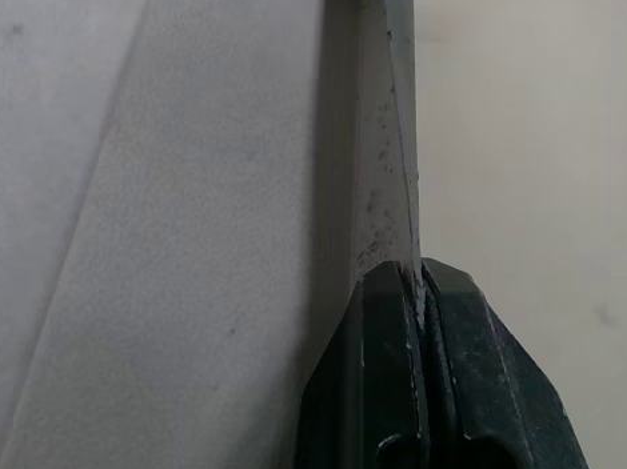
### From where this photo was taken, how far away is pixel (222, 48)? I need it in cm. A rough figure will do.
13

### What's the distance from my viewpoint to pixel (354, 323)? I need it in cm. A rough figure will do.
7

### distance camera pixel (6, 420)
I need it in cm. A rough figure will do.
8

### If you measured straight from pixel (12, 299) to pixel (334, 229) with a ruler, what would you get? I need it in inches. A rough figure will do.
2

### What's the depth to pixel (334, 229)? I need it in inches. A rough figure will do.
4

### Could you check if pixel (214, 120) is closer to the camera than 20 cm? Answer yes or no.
Yes

